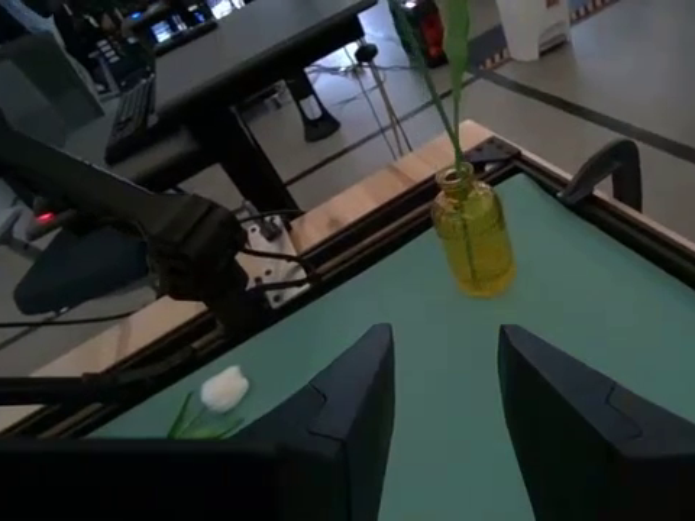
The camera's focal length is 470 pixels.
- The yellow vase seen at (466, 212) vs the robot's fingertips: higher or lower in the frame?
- higher
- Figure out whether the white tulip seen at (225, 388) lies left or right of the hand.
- left
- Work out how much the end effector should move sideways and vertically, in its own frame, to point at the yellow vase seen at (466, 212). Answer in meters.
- right: 0.042 meters, down: 0.047 meters
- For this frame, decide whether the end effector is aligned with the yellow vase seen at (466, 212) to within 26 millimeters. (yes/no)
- no
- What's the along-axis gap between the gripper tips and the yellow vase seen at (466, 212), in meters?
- 0.305 meters
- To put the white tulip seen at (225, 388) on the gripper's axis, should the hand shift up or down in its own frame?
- down
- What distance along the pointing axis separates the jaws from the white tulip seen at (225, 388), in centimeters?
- 28.7 centimeters
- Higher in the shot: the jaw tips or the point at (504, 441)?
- the jaw tips
